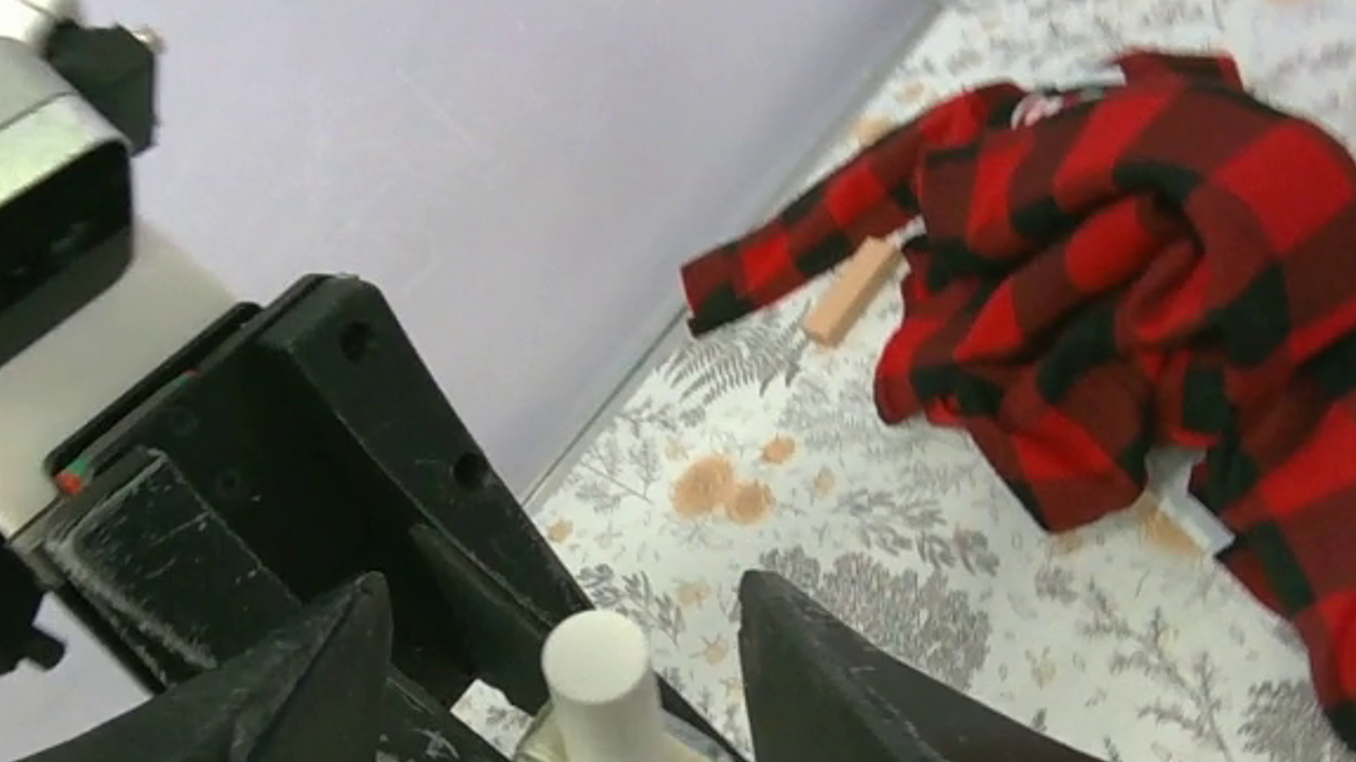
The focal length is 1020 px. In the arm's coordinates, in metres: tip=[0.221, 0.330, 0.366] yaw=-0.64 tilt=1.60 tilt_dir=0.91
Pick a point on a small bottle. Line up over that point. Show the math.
Small bottle: pixel (616, 756)
Spot straight below the gripper: (575, 607)
Offset right in the picture ≈ -0.008 m (measured in the arm's xy plane; from this camera angle, the point appears right of the landing spot)
Offset up in the picture ≈ -0.013 m
Picture right, in the arm's axes = (cos(yaw), sin(yaw)) = (cos(-0.64), sin(-0.64)) = (0.802, -0.597)
Picture up, in the arm's axes = (-sin(yaw), cos(yaw)) = (0.597, 0.802)
Move = offset right × picture right + offset up × picture up = -0.008 × (0.802, -0.597) + (-0.013) × (0.597, 0.802) = (-0.014, -0.006) m
Target = tip + move = (0.221, 0.330) + (-0.014, -0.006) = (0.207, 0.324) m
Length of the move = √((-0.014)² + (-0.006)²) = 0.015 m
Lined up before moving (within 0.02 m)? 0.015 < 0.02, so yes
